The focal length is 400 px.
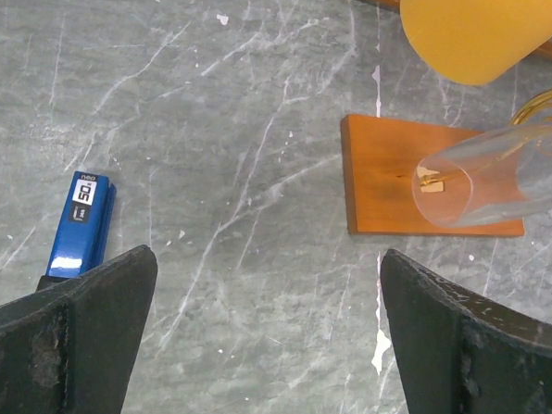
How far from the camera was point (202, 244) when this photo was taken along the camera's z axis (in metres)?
0.343

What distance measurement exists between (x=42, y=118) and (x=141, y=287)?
0.259 metres

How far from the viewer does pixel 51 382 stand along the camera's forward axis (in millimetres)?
84

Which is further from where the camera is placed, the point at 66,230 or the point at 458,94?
the point at 458,94

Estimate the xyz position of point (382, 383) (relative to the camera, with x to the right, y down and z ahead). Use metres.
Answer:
(0.098, 0.163, 0.364)

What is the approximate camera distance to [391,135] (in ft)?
1.338

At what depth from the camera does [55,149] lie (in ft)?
1.062

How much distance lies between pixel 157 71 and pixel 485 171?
0.286 m

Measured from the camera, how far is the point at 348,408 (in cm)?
35.0

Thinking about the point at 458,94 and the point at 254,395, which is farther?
the point at 458,94

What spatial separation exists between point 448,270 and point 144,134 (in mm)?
331

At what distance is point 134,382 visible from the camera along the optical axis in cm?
30.3

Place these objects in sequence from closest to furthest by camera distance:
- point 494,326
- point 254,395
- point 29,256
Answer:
point 494,326
point 29,256
point 254,395

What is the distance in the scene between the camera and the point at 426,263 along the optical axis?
41.0cm

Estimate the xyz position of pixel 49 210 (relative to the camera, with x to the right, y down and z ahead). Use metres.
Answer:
(-0.176, 0.003, 0.312)

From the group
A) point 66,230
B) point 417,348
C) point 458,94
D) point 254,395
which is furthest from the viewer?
point 458,94

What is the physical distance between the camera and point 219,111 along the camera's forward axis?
1.233 feet

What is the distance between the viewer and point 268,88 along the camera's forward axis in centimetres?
39.9

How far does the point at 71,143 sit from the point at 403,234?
0.313m

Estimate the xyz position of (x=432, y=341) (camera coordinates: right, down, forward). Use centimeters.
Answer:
(3.9, 3.3, 9.7)

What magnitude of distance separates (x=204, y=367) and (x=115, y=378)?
221mm

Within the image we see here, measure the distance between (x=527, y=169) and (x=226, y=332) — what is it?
0.248 metres

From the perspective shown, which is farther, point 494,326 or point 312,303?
point 312,303
